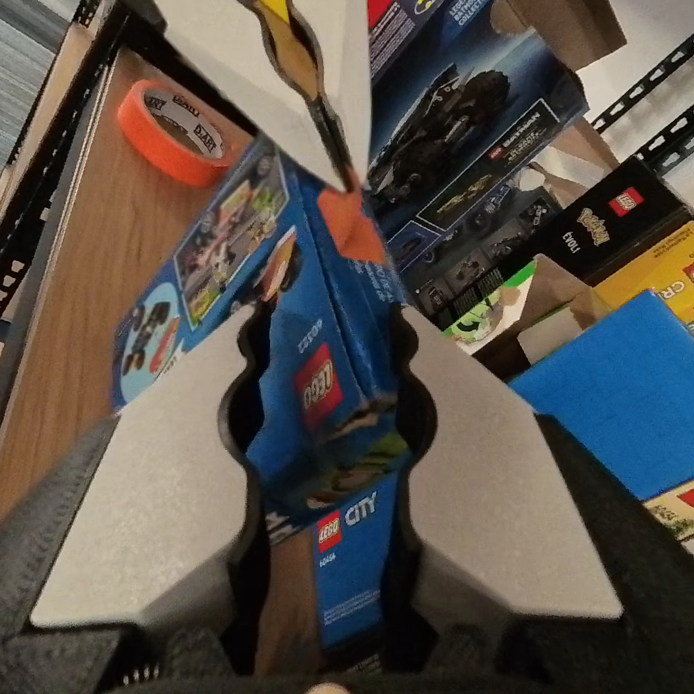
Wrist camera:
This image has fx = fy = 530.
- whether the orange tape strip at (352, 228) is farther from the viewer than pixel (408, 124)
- no
